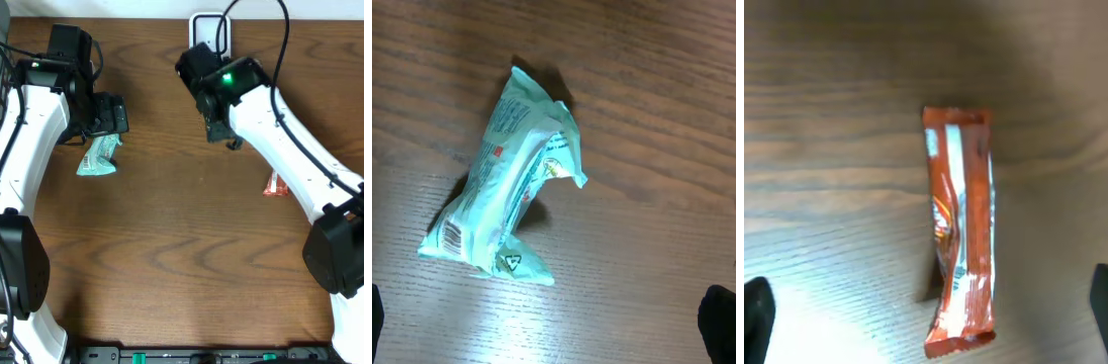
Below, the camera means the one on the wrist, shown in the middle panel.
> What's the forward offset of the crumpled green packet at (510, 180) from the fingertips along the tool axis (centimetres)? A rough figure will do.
8 centimetres.
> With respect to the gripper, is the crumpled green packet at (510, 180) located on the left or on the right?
Left.
